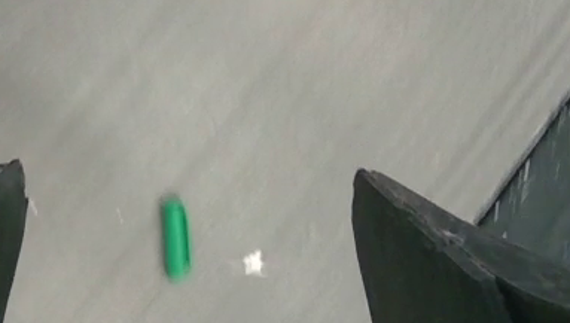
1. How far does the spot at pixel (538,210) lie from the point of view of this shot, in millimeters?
440 mm from the camera.
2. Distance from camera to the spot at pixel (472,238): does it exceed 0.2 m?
No
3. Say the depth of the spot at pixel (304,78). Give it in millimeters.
373 mm or so.
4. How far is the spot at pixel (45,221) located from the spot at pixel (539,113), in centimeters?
Best guess: 31.3 cm.
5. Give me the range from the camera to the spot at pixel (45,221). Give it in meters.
It's 0.329 m away.
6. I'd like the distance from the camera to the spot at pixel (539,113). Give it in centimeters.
That's 43.5 cm.
